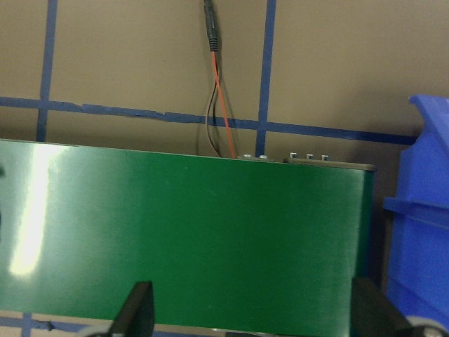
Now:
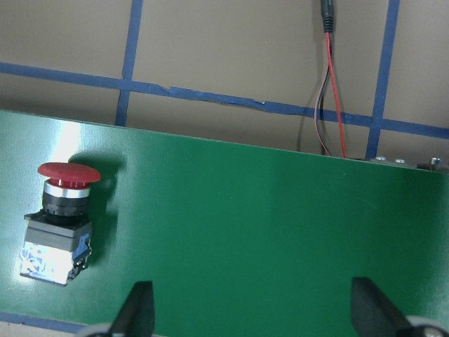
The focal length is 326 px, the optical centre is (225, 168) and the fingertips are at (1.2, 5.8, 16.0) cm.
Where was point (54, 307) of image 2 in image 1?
out of view
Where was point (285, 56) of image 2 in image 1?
[180, 73]
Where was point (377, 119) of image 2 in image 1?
[263, 123]
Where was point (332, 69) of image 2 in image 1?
[220, 82]
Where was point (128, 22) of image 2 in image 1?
[43, 51]
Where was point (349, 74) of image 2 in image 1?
[235, 86]
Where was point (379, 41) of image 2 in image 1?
[260, 56]
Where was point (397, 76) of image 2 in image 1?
[277, 86]
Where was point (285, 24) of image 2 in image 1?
[178, 46]
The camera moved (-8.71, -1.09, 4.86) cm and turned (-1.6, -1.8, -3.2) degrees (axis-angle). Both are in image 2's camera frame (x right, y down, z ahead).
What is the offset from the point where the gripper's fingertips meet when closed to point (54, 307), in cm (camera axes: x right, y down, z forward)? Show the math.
Same point in image 1: out of view, so can't triangulate
Depth by eye ≈ 24.2 cm
Right of the camera = (x - centre x) × depth / focal length = (54 - 225) × 24.2 / 326 = -12.7 cm
Down from the camera = (y - centre y) × depth / focal length = (307 - 168) × 24.2 / 326 = 10.3 cm
From the fingertips = (right, down, depth) - fingertips = (-12.7, 10.3, 24.2) - (1.2, 5.8, 16.0) = (-13.9, 4.5, 8.2) cm
Between the fingers? no
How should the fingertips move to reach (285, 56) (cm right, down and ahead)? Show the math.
Same point in image 1: (180, 73)
Lens distortion: small
With the camera's turn undone = (180, 73) rotated by (1.6, 1.8, 3.2) degrees = (196, 61)
Parallax in x = 196 - 285 = -89 px
Pixels from centre = 196 - 225 = -29 px
Depth = (focal length × move right - pixels from centre × move ahead) / parallax = (326 × (-8.71) - (-29) × 4.86) / (-89) = (-2839.46 - (-140.94)) / (-89) = -2698.52 / (-89) = 30.3 cm
Right of the camera = (x - centre x) × depth / focal length = (285 - 225) × 30.3 / 326 = 5.6 cm
Down from the camera = (y - centre y) × depth / focal length = (56 - 168) × 30.3 / 326 = -10.4 cm
From the fingertips = (right, down, depth) - fingertips = (5.6, -10.4, 30.3) - (1.2, 5.8, 16.0) = (4.4, -16.2, 14.3) cm
Between the fingers? no
